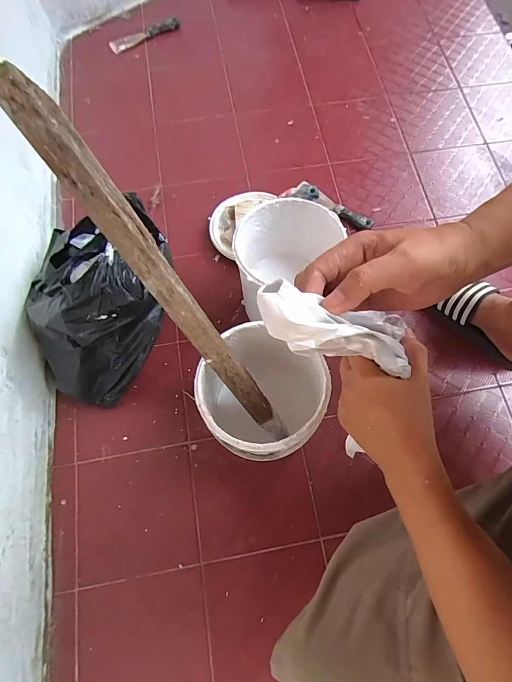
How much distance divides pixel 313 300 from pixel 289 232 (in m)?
0.45

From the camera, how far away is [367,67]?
1010 mm

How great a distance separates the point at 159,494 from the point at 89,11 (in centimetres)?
142.1

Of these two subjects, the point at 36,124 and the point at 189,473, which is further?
the point at 189,473

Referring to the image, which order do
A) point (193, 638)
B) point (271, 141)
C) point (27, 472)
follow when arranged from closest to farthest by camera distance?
point (193, 638), point (27, 472), point (271, 141)

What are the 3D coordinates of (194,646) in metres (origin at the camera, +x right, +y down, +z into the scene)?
(-0.094, 0.476, 0.502)

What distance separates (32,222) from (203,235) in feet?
1.17

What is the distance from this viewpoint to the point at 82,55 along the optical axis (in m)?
1.14

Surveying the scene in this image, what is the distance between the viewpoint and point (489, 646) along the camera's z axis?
0.714 feet

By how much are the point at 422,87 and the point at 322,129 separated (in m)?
0.31

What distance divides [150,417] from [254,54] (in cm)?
103.6

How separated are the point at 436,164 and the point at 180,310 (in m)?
0.80

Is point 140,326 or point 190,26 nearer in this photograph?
point 140,326

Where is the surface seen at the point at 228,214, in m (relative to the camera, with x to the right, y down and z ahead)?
(-0.056, -0.270, 0.801)

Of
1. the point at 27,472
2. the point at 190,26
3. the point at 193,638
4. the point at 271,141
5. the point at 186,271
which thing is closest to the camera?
the point at 193,638

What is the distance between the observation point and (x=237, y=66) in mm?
1049

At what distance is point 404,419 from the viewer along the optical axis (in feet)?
0.96

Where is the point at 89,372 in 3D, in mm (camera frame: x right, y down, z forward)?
(-283, 59, 622)

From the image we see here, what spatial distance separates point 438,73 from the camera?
0.99 m

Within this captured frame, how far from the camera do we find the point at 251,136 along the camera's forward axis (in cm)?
93.5

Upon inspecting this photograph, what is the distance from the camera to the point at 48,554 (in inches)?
22.52

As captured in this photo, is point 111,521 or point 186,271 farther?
point 186,271

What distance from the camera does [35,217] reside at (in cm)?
81.9
